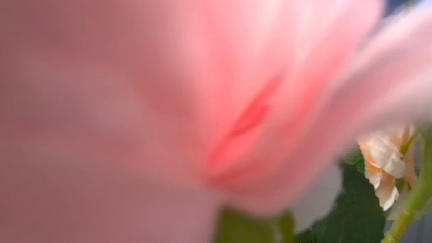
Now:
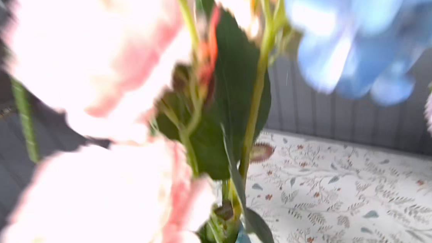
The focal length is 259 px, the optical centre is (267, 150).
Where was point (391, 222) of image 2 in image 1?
out of view
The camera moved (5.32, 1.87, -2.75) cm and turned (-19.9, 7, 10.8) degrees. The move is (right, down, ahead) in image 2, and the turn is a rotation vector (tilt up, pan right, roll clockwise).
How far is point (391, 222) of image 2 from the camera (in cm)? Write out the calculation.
Same point in image 1: out of view, so can't triangulate
Estimated depth ≈ 48.8 cm
